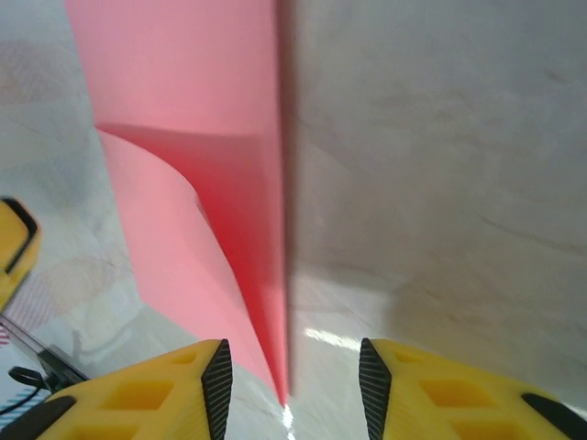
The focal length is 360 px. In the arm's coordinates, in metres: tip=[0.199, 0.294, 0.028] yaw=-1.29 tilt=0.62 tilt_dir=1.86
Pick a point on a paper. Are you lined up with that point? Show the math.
Paper: at (261, 275)
Going straight down, the gripper lands at: (333, 314)
Gap right in the image: about -0.027 m
Gap up in the image: about 0.004 m
Image right, in the arm's axes = (cos(yaw), sin(yaw)) = (cos(-1.29), sin(-1.29)) = (0.277, -0.961)
Image up, in the arm's axes = (-sin(yaw), cos(yaw)) = (0.961, 0.277)
Move = gap right * image right + gap up * image up = -0.027 * (0.277, -0.961) + 0.004 * (0.961, 0.277) = (-0.004, 0.027) m
Goal = tip + move = (0.199, 0.294) + (-0.004, 0.027) = (0.195, 0.321) m
Length of the move = sqrt((-0.004)^2 + 0.027^2) = 0.027 m
Lined up (within 0.02 m)? 0.027 >= 0.02, so no
